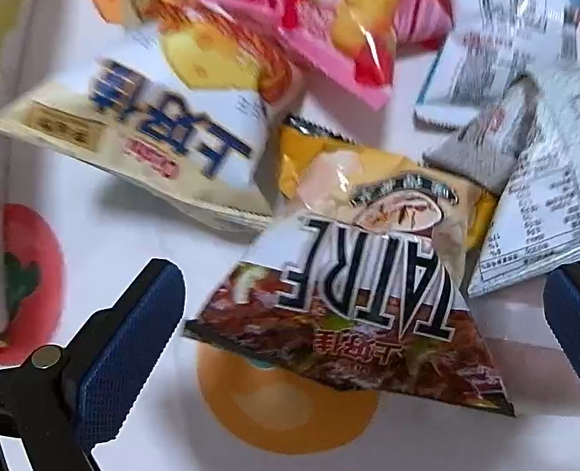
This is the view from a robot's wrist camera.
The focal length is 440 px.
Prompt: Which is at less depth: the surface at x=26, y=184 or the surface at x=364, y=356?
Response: The surface at x=364, y=356.

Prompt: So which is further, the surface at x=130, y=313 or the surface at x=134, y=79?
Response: The surface at x=134, y=79.

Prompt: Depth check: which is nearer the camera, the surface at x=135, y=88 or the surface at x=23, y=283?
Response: The surface at x=135, y=88.

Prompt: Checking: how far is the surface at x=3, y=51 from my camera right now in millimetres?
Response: Approximately 187 millimetres.

